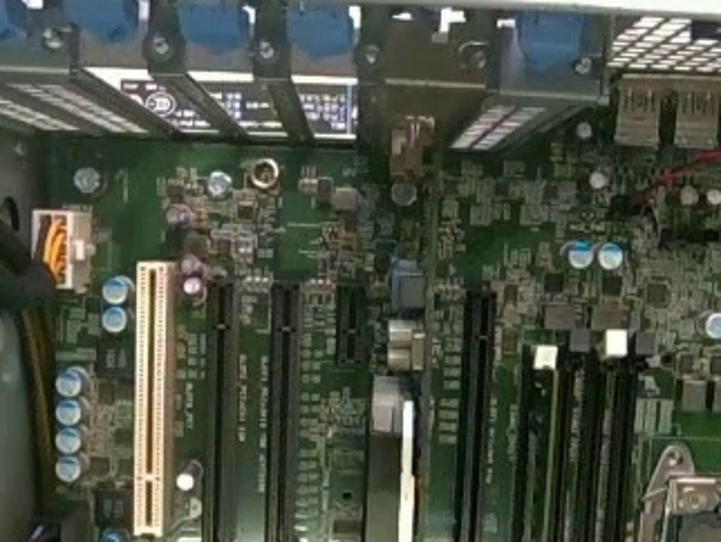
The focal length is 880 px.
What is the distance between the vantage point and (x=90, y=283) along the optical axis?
281mm

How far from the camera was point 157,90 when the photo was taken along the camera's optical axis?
19.7 cm

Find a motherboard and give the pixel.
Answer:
[551, 310]

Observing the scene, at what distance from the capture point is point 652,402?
0.933ft

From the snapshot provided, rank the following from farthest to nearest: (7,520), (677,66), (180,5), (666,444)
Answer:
(666,444) → (7,520) → (677,66) → (180,5)

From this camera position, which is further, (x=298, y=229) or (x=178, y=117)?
(x=298, y=229)

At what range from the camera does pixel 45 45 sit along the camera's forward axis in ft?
0.565

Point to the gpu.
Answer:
[399, 531]

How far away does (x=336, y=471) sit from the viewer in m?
0.284

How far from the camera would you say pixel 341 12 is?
0.162 meters

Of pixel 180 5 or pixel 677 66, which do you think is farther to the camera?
pixel 677 66

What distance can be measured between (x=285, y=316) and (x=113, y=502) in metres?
0.082

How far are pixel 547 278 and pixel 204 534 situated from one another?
0.137 metres

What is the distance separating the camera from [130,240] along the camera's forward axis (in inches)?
11.11

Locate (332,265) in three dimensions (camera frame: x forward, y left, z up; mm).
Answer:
(283, 9, 1)

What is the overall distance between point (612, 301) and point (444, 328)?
0.055 meters

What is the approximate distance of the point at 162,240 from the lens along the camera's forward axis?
0.282 m

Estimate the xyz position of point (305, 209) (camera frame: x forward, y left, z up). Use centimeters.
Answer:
(28.3, 1.7, 1.9)

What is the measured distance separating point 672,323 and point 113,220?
182 mm
